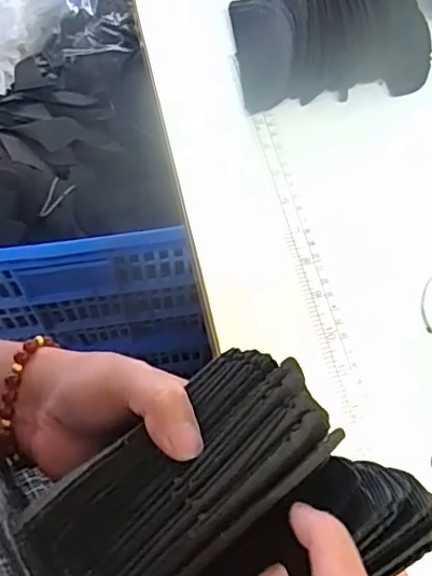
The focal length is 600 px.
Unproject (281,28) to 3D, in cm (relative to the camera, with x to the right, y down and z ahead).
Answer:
(5.3, -20.9, 47.2)

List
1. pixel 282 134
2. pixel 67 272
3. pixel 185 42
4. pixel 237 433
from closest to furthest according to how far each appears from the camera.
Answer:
pixel 237 433
pixel 282 134
pixel 185 42
pixel 67 272

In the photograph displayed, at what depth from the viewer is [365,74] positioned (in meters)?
0.469

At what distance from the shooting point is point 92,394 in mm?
283

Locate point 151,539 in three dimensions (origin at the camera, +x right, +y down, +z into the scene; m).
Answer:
(-0.027, 0.104, 0.251)

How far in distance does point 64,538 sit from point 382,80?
0.398 m

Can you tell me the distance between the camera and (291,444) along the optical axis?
0.238 metres

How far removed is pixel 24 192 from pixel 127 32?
0.312 meters

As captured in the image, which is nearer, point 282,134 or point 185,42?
point 282,134

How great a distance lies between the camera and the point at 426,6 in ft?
1.676

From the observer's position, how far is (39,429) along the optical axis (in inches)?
12.14

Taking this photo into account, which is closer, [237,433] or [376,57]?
[237,433]

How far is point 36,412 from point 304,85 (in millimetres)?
315

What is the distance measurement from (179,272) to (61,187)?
0.559 ft

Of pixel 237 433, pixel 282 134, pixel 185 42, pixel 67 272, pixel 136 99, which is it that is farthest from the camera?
pixel 136 99

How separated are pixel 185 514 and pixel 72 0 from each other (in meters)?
0.807

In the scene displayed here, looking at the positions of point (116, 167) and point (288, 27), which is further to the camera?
point (116, 167)

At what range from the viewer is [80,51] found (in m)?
0.833

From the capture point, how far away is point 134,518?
0.851 feet

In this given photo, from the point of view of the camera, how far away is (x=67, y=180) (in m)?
0.691

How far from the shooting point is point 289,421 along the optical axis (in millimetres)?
240

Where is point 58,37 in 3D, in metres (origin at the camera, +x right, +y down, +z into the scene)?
(-0.224, -0.357, 0.841)
